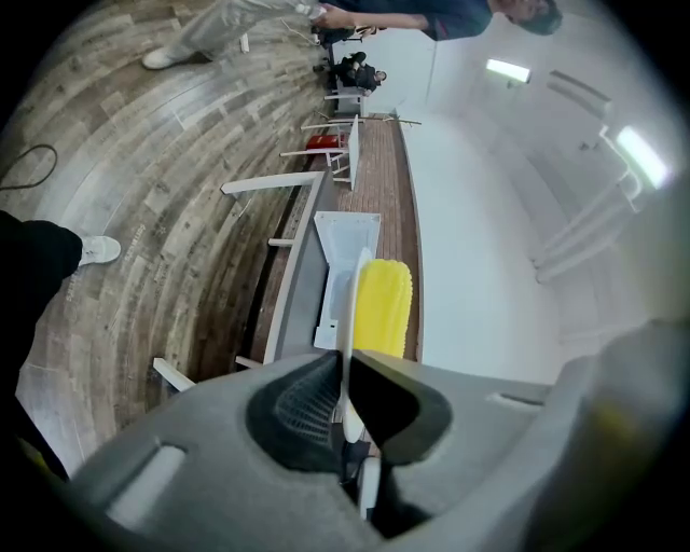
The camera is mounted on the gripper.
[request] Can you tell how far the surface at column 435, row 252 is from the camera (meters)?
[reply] 1.27
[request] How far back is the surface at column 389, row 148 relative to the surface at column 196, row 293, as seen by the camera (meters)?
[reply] 1.31
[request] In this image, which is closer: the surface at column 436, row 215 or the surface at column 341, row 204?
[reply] surface at column 436, row 215
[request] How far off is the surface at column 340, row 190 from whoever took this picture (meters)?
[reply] 1.79
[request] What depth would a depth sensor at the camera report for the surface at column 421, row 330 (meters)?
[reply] 1.11
